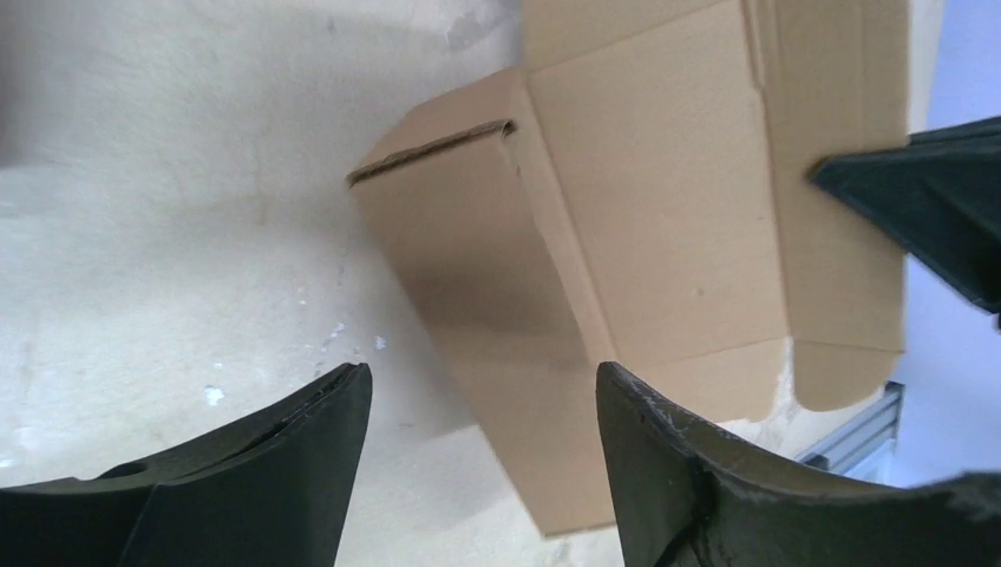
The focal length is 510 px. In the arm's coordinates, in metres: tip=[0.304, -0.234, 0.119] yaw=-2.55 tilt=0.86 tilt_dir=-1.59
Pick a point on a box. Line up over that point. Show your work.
Box: at (602, 225)
Where the gripper would land: (366, 312)
Offset right in the image ≈ 0.095 m
Offset up in the image ≈ 0.040 m
Image right, in the arm's axes = (cos(yaw), sin(yaw)) = (cos(-2.55), sin(-2.55)) = (-0.830, -0.558)
Image up, in the arm's axes = (-sin(yaw), cos(yaw)) = (0.558, -0.830)
Move = offset right × image right + offset up × image up = 0.095 × (-0.830, -0.558) + 0.040 × (0.558, -0.830) = (-0.057, -0.086) m
Target = tip + move = (0.304, -0.234) + (-0.057, -0.086) = (0.247, -0.320) m
Length of the move = √((-0.057)² + (-0.086)²) = 0.103 m
Lined up already (within 0.02 m)? 0.103 ≥ 0.02, so no
